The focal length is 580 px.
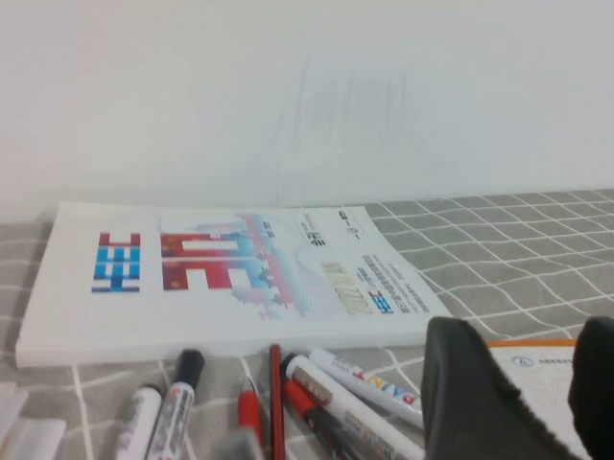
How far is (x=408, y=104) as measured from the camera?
24.98 inches

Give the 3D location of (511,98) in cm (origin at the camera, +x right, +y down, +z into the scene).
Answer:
(24.5, -16.3, 68.0)

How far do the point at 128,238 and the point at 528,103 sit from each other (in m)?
0.486

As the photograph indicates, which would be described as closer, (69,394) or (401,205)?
(69,394)

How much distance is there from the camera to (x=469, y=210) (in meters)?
0.662

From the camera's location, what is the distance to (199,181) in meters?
0.588

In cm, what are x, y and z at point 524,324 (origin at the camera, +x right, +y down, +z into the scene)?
(16.9, 6.6, 44.3)

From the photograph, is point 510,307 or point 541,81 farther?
point 541,81

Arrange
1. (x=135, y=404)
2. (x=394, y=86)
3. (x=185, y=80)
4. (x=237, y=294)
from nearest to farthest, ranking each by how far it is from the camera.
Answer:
(x=135, y=404) < (x=237, y=294) < (x=185, y=80) < (x=394, y=86)

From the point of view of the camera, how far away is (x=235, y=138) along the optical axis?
22.89 inches

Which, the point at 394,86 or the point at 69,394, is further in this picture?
the point at 394,86

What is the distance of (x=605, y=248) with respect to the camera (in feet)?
1.948

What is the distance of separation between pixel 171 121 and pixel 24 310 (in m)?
0.229

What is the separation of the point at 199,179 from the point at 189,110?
0.234ft

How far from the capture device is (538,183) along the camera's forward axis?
753 mm

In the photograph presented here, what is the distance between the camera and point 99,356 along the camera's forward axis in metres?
0.357

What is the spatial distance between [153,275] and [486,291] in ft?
0.889

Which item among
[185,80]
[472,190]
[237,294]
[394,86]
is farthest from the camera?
[472,190]

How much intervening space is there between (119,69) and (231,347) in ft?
0.929

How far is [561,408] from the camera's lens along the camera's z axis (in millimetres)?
104

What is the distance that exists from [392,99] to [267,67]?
0.147 metres

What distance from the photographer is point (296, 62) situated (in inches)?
22.39

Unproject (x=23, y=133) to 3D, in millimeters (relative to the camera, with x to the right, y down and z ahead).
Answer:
(-241, -91, 511)
